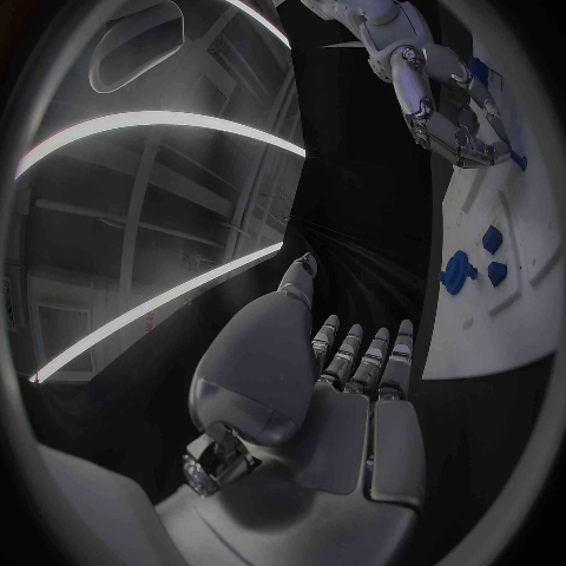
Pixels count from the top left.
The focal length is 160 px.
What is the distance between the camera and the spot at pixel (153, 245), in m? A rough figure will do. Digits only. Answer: 1.8
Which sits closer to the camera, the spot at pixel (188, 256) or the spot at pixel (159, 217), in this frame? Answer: spot at pixel (159, 217)
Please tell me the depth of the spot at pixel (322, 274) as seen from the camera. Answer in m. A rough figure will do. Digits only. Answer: 1.0
